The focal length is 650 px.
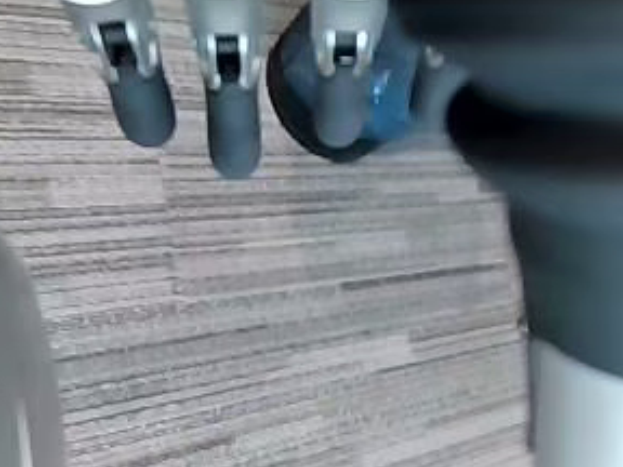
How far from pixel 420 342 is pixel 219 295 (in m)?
0.266

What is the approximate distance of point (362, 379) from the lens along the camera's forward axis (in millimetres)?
721

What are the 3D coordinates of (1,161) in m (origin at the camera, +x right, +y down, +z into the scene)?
(-0.270, -0.062, 0.572)

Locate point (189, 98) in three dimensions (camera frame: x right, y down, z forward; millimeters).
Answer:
(-126, -138, 682)

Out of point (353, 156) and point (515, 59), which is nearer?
point (515, 59)

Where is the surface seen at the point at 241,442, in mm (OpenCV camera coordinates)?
(-69, 206, 630)

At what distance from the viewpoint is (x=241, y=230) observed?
2.231 ft

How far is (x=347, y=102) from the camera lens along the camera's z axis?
204mm

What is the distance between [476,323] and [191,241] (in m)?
0.394

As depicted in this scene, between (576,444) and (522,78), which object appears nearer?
(522,78)

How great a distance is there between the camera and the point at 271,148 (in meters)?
0.723

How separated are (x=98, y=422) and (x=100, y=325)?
3.39 inches

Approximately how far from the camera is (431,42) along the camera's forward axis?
6.2cm

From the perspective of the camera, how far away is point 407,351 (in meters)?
0.764

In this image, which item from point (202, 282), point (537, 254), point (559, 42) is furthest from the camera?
point (202, 282)

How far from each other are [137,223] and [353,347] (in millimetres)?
273

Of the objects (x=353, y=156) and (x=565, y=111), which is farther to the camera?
(x=353, y=156)

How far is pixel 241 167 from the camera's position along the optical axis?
217 mm

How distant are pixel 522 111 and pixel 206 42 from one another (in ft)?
0.359

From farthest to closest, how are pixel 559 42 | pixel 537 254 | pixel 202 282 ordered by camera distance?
pixel 202 282 → pixel 537 254 → pixel 559 42

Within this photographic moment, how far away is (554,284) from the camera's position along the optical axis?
8.2cm

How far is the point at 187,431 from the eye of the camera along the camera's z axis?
1.983ft

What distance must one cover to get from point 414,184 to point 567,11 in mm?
783
